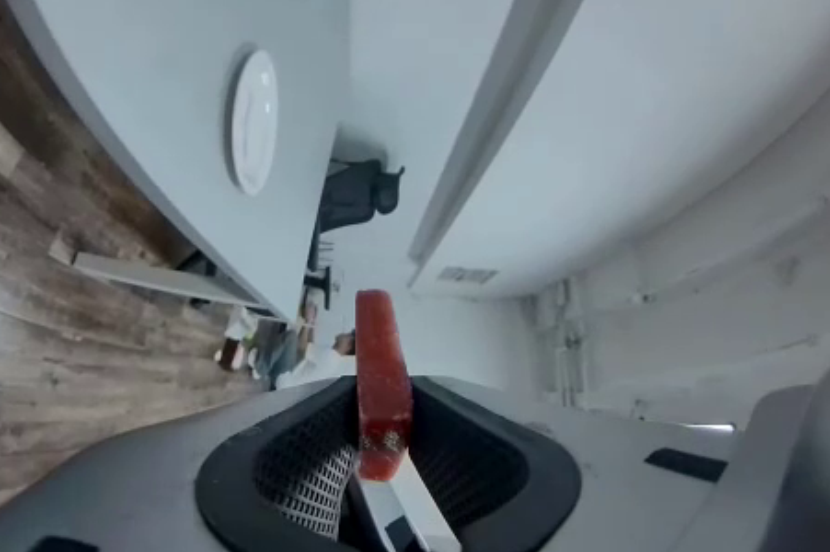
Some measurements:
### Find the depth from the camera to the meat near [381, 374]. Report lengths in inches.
3.9 inches

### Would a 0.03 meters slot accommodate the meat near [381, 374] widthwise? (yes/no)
Yes

